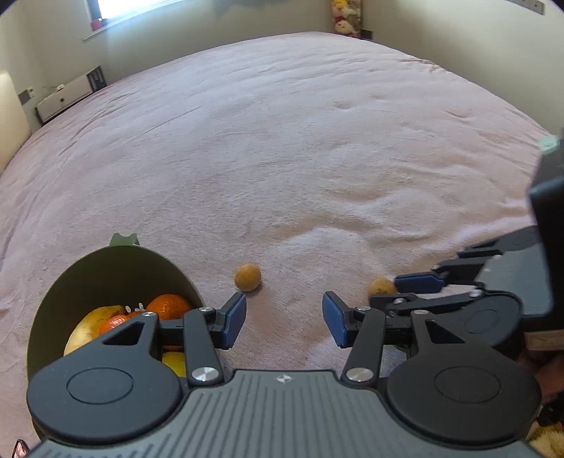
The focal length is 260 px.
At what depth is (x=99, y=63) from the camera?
1316mm

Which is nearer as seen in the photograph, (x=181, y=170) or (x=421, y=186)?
(x=421, y=186)

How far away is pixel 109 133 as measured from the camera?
55.4 cm

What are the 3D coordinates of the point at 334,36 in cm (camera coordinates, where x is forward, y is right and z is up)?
(107.5, 26.9, 105.0)

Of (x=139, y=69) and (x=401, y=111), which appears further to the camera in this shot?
(x=139, y=69)

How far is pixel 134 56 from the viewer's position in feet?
4.68

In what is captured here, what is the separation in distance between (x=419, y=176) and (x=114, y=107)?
3.131ft

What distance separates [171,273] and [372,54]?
40.49 inches

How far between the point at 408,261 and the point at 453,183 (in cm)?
15.9

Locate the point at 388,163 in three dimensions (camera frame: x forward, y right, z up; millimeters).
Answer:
(339, 147, 102)

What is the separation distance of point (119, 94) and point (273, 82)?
2.408 ft

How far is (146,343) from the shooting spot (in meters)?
0.07

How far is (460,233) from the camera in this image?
0.26 m

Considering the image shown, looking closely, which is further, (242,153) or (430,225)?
(242,153)

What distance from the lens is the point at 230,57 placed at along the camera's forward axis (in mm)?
864

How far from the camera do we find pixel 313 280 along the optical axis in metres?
0.24

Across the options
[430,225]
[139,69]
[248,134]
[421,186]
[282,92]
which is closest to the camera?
[430,225]

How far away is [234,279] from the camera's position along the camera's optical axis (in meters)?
0.24

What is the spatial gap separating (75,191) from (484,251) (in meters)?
0.63

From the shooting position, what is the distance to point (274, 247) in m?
0.27

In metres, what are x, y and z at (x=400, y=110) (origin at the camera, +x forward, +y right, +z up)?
(0.446, 0.233, 0.250)

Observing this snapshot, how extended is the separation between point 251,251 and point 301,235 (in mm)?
56

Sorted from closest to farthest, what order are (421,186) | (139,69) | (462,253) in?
(462,253), (421,186), (139,69)
